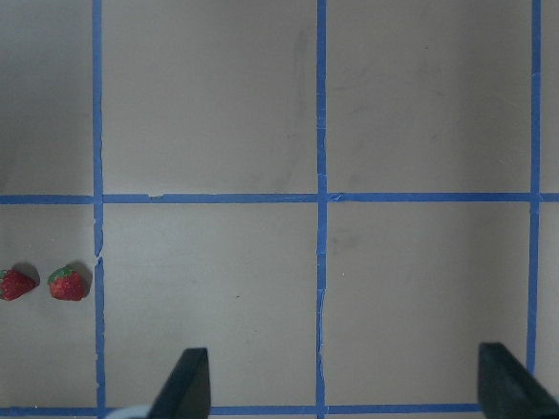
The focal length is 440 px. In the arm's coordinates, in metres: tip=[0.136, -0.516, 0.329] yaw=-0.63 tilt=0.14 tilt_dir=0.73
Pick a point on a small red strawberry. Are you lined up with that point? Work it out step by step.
Small red strawberry: pixel (15, 283)
Where the gripper would land: (313, 257)
Gap right in the image ~ -0.314 m
Gap up in the image ~ -0.017 m
Image right, in the arm's axes = (cos(yaw), sin(yaw)) = (cos(-0.63), sin(-0.63)) = (0.808, -0.589)
Image up, in the arm's axes = (-sin(yaw), cos(yaw)) = (0.589, 0.808)
Move = gap right * image right + gap up * image up = -0.314 * (0.808, -0.589) + (-0.017) * (0.589, 0.808) = (-0.264, 0.171) m
Goal = tip + move = (0.136, -0.516) + (-0.264, 0.171) = (-0.128, -0.345) m
Distance to move = sqrt((-0.264)**2 + 0.171**2) = 0.315 m
Lined up (within 0.02 m)? 0.315 >= 0.02, so no
